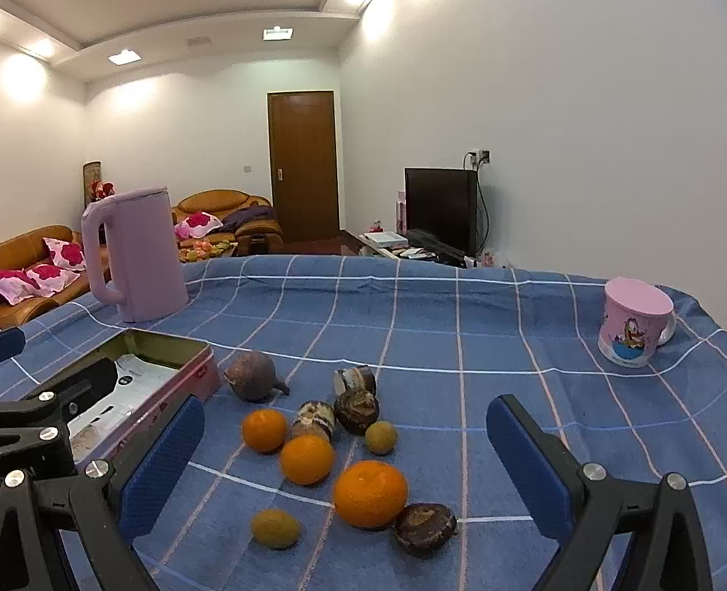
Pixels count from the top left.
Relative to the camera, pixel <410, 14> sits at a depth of 193 cm.
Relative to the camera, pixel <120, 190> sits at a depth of 351 cm.
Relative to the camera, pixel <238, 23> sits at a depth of 269 cm.
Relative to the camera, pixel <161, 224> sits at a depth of 48 cm.
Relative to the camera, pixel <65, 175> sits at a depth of 273 cm.
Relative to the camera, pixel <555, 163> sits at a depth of 117 cm.
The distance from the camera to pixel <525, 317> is 44 cm.
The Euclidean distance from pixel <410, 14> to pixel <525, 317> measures 261 cm.
